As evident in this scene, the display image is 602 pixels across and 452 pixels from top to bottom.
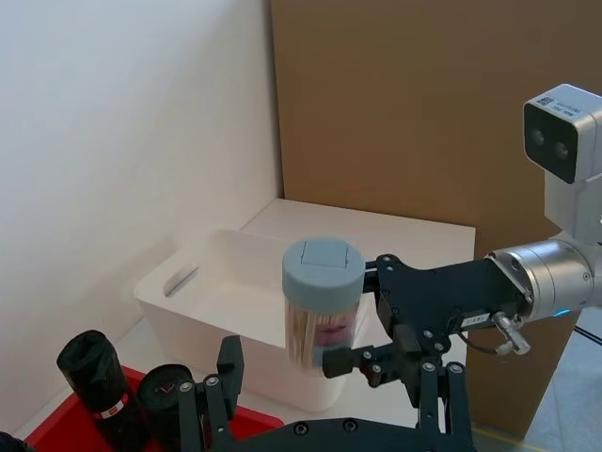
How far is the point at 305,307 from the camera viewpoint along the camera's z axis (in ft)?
0.700

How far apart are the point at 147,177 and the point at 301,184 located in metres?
0.421

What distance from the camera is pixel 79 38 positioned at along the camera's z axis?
44.7 cm

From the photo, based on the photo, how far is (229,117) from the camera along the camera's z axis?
2.457 feet

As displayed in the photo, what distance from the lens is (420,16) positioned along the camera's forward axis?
666mm

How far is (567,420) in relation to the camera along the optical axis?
110.2 centimetres

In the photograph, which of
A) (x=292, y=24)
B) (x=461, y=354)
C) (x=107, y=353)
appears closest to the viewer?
(x=107, y=353)

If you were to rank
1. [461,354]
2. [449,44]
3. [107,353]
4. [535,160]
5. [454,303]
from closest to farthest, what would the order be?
[535,160] → [454,303] → [107,353] → [461,354] → [449,44]

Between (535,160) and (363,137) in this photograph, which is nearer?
(535,160)

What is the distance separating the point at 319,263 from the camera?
0.711 ft

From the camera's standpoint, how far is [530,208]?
0.737 m

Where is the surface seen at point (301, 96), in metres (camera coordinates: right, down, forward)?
(-0.003, -0.278, 0.829)

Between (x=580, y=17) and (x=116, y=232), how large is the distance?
79.1 cm

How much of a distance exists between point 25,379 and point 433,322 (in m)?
0.487

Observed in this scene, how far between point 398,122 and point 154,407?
66.9cm

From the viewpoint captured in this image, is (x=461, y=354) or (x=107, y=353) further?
(x=461, y=354)

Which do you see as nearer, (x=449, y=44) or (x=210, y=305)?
(x=210, y=305)

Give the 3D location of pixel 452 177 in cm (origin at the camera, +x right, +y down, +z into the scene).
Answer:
(31.3, -9.0, 77.0)

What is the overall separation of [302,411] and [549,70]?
26.41 inches

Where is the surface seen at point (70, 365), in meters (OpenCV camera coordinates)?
(-0.207, 0.129, 0.327)

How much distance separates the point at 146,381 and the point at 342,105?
2.155ft

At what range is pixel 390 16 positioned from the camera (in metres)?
0.685

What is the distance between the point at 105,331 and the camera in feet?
1.798
